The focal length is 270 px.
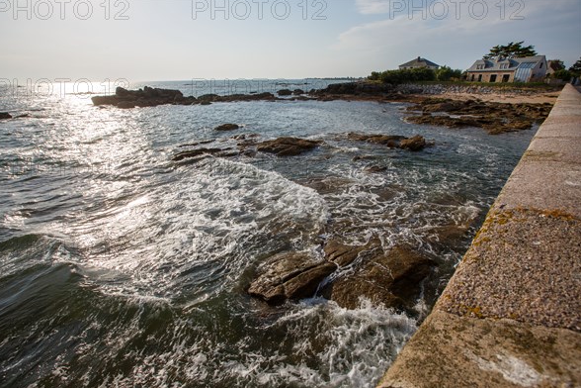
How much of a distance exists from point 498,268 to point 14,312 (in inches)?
311

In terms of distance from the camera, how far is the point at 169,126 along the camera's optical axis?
2782 centimetres

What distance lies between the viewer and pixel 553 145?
6.33 m

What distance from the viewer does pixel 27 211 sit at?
918 centimetres

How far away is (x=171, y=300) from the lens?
5.32 m

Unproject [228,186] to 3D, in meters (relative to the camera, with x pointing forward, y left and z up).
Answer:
(11.28, 2.59, 0.31)

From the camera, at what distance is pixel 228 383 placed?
12.4ft

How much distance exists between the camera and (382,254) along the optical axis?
6261 millimetres

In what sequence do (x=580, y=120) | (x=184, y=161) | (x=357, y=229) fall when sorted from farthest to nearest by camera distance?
(x=184, y=161), (x=580, y=120), (x=357, y=229)

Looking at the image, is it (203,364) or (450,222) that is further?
(450,222)

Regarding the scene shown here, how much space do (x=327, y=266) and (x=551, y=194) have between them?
386cm

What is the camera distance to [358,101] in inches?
2018

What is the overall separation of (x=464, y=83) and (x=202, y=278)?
65.1m

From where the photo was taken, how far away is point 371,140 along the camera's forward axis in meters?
18.5

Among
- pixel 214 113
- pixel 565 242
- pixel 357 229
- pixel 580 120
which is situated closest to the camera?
pixel 565 242

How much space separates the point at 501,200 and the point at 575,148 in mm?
3784

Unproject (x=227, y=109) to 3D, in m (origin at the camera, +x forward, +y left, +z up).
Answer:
(43.26, 10.10, 13.57)

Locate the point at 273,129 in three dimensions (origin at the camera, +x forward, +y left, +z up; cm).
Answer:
(2462, 159, 591)

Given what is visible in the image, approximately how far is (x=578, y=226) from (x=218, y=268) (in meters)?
6.00

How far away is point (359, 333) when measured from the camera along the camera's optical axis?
4.44 meters

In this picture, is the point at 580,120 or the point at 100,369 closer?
the point at 100,369

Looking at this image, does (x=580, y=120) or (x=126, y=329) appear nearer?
(x=126, y=329)

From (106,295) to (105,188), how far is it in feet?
24.2
